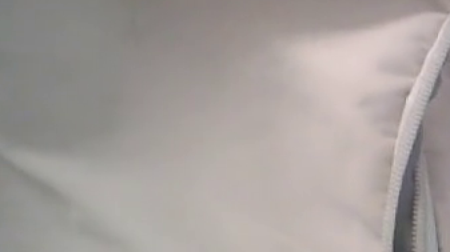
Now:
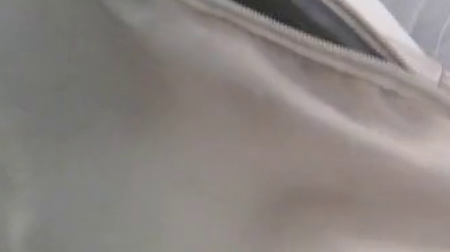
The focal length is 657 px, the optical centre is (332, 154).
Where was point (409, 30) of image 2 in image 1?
out of view
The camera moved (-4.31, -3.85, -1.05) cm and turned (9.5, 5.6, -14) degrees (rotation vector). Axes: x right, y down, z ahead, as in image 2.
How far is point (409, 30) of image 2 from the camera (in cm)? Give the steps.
In image 1: out of view, so can't triangulate
Estimated depth: about 74.9 cm
